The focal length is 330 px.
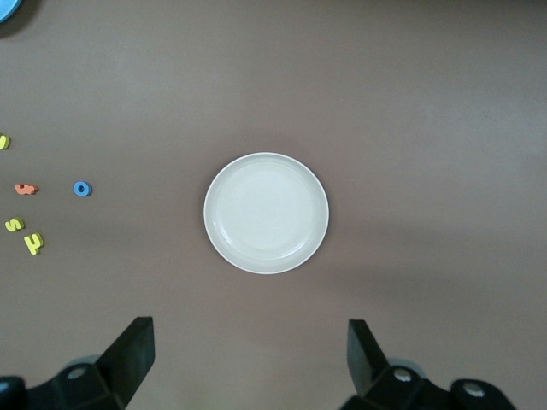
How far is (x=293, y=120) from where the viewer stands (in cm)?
52.1

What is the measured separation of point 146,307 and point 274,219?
28.4cm

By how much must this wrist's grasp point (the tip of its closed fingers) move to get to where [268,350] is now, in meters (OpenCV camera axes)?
(-0.002, 0.204, 0.438)

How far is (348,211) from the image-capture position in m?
0.548

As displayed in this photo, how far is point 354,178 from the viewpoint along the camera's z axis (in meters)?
0.537

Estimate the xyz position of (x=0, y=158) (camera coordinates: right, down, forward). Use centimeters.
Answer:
(-45.5, -7.9, 54.2)

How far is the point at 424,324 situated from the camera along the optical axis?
0.583 meters

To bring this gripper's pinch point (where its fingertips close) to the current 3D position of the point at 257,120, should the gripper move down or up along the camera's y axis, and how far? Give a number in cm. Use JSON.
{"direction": "up", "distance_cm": 19.5}

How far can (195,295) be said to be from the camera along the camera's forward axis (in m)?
0.584

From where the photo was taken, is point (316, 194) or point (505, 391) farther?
point (505, 391)

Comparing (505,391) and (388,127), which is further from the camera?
(505,391)

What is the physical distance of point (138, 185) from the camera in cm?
54.7

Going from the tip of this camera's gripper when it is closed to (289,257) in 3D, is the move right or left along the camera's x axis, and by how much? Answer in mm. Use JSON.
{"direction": "right", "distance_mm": 34}

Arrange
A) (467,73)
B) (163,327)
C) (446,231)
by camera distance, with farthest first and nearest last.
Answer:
1. (163,327)
2. (446,231)
3. (467,73)

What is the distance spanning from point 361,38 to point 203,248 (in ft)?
1.373

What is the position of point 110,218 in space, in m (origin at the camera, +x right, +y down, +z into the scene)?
(-0.280, 0.020, 0.559)

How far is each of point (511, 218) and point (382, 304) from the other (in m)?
0.258

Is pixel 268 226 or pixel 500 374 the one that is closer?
pixel 268 226

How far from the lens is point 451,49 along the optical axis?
0.496 metres

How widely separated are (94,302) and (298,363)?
387mm

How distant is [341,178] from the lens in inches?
21.16

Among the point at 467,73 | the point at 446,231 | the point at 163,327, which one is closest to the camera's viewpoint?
the point at 467,73

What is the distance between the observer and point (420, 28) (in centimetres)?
49.1

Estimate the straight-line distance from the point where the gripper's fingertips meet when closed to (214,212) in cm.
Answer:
38.8

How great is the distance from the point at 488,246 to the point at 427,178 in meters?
0.162

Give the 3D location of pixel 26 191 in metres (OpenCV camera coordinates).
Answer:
(-0.414, -0.024, 0.543)

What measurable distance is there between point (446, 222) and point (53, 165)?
0.660m
